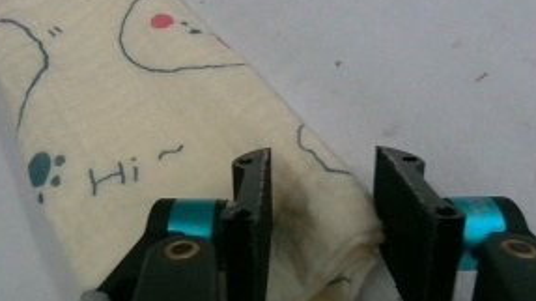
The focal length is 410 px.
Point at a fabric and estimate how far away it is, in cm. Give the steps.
Pixel: (141, 105)
Endpoints: (48, 216), (228, 47)
Apparent size = √((228 − 48)² + (216 − 47)²) = 247 px
Real size ≈ 7.2 cm
Depth = focal length × real size ÷ apparent size = 410 × 7.2 ÷ 247 = 12.0 cm
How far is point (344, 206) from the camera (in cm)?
9.1
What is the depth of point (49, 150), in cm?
11.6
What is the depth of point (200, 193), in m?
0.100
